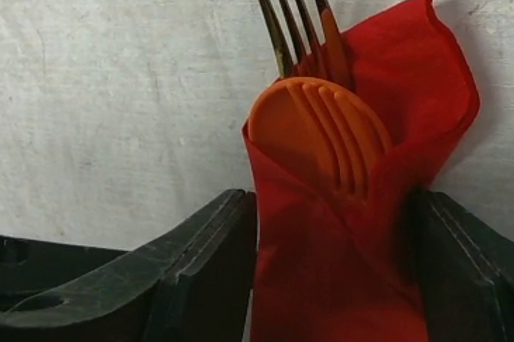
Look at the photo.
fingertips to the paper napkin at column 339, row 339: 4.3 centimetres
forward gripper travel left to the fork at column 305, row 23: 3.6 centimetres
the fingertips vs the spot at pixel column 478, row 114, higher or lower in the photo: Lower
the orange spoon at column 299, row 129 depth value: 14.6 centimetres
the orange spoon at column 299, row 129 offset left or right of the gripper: Left 0.6 centimetres
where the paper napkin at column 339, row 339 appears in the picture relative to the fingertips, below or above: Below
